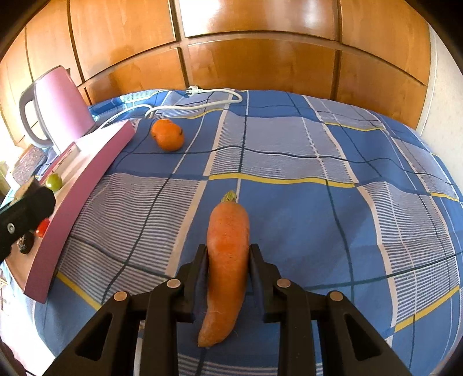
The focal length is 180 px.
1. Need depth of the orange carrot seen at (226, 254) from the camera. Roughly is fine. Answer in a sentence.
Measured from the camera, the orange carrot seen at (226, 254) is 10 cm away.
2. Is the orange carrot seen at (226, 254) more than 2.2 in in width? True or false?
false
